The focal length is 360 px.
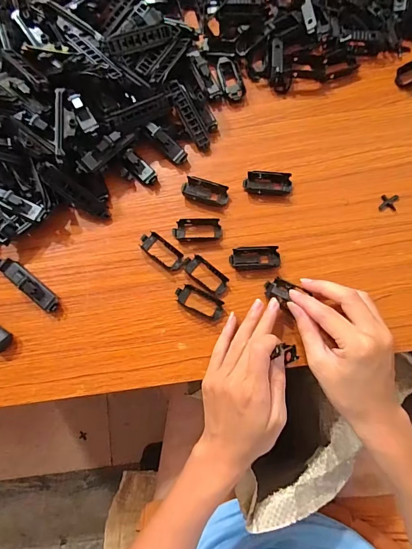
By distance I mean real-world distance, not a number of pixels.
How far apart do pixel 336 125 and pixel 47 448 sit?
103.6 centimetres

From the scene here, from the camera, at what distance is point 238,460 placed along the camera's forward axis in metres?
0.308

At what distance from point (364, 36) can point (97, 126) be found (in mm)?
311

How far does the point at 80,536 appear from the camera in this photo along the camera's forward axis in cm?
95.1

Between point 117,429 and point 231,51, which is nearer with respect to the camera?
point 231,51

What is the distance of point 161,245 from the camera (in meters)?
0.378

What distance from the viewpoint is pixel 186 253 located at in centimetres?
37.1

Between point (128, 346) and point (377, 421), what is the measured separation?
23.1 cm

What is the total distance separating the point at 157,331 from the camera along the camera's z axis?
0.361 m

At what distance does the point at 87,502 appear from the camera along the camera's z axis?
0.919m

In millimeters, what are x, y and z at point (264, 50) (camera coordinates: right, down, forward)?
(67, -255, 407)

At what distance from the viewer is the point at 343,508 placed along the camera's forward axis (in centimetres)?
45.4

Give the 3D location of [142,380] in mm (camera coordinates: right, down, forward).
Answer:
(-63, 105, 353)

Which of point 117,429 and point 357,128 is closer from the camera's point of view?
point 357,128

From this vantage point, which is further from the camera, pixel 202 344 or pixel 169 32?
pixel 169 32

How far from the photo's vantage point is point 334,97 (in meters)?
0.405

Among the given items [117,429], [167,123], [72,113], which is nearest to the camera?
[72,113]

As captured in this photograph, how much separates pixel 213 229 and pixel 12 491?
986 millimetres

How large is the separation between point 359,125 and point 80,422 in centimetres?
92.7

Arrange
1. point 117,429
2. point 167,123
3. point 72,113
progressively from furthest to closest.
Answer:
point 117,429, point 167,123, point 72,113

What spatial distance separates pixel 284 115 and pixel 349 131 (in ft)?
0.241

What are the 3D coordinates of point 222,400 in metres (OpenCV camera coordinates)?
(0.014, 0.110, 0.313)

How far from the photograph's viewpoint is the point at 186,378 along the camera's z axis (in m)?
0.354
